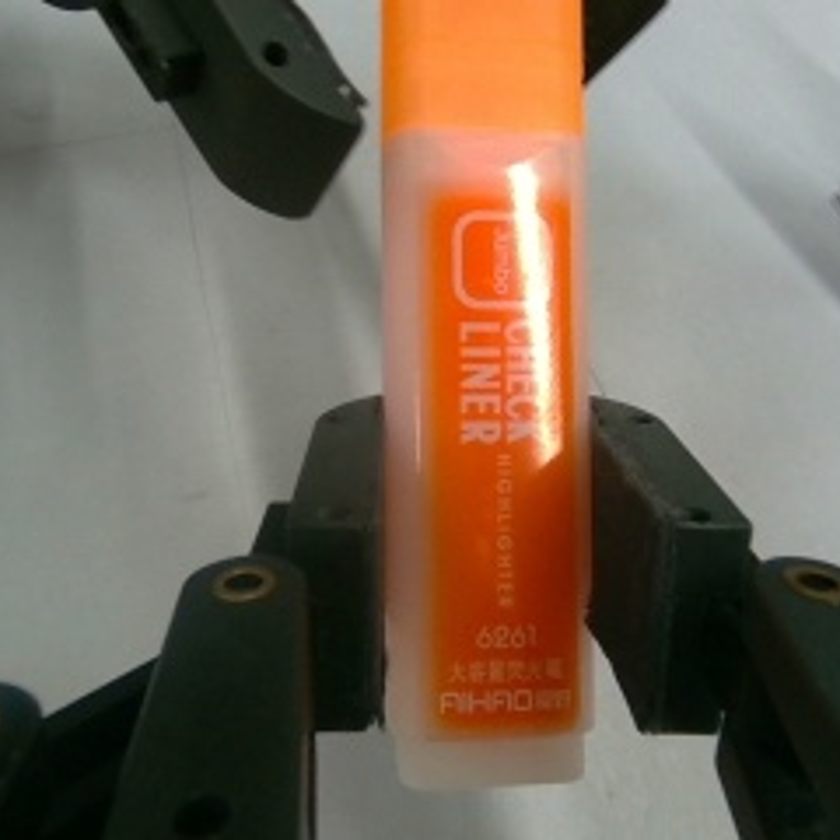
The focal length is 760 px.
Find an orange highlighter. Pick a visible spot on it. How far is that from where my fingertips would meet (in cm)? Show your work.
Where the fingertips would meet: at (475, 463), depth: about 11.2 cm
Orange highlighter: at (481, 404), depth: about 8.0 cm
Forward = object depth - fingertip depth = 8.0 - 11.2 = -3.2 cm
Right of the fingertips: about -0.2 cm
Down from the fingertips: about -0.8 cm
Total distance = sqrt(forward^2 + right^2 + down^2) = sqrt((-3.2)^2 + (-0.2)^2 + (-0.8)^2) = 3.3 cm
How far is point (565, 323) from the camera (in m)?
0.083
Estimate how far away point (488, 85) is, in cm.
8.1
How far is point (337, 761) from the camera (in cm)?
14.3
